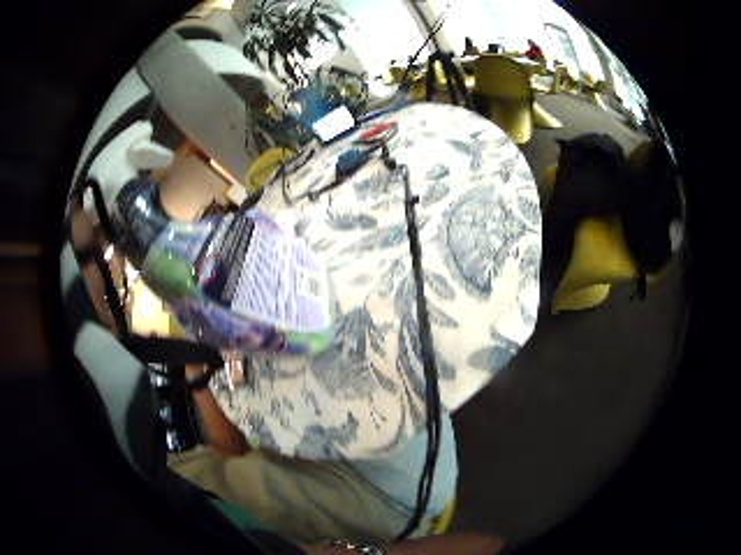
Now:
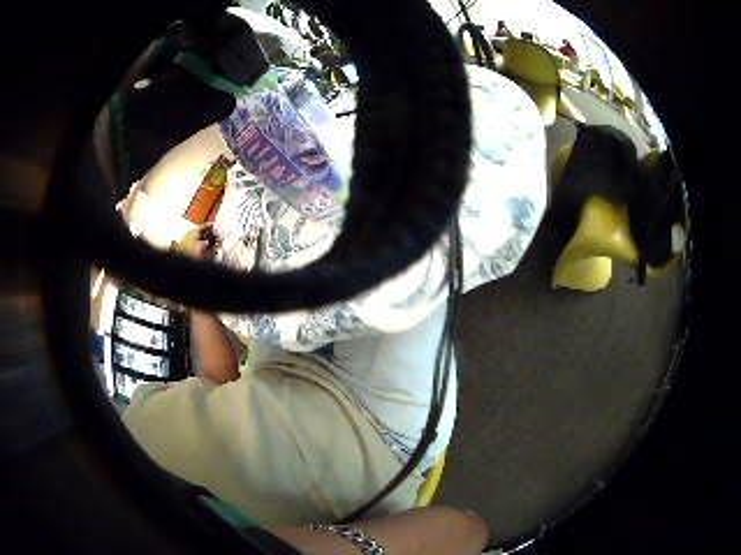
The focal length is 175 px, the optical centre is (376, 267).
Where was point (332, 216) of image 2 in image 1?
[308, 358]
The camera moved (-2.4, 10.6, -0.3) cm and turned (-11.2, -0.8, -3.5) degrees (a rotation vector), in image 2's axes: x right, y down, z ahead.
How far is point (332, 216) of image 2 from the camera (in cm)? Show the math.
Match in image 1: (308, 358)
Lens distortion: too large to triangulate
Depth by eye: about 17.1 cm
